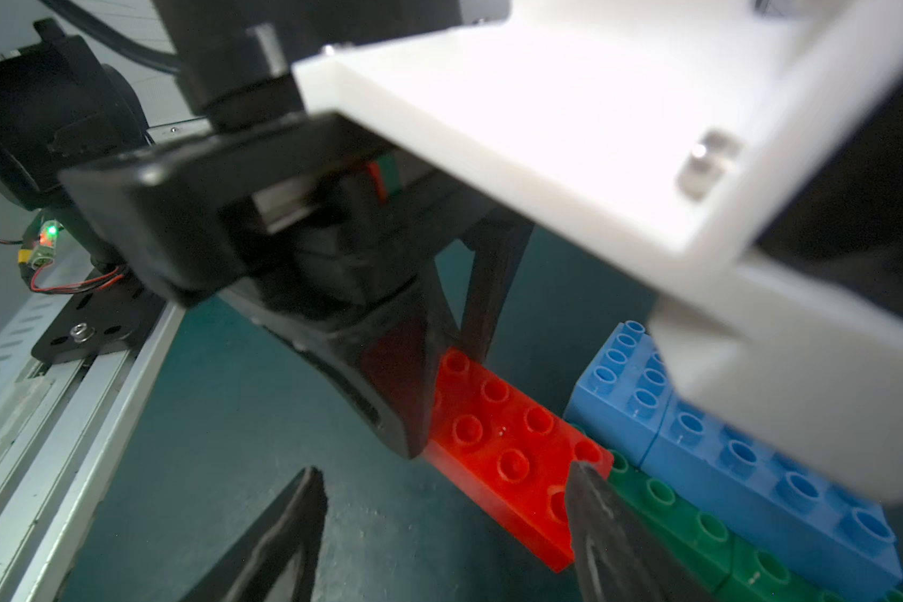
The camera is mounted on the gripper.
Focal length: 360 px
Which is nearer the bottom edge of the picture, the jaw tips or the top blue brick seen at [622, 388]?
the jaw tips
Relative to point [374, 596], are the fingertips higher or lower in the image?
higher
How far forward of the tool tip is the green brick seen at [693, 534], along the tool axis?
1.8 cm
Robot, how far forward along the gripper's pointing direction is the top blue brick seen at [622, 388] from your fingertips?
5.4 cm
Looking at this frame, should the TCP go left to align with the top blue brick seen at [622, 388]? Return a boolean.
false
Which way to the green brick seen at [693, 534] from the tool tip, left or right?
right
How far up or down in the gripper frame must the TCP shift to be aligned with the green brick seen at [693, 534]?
down by 4.5 cm
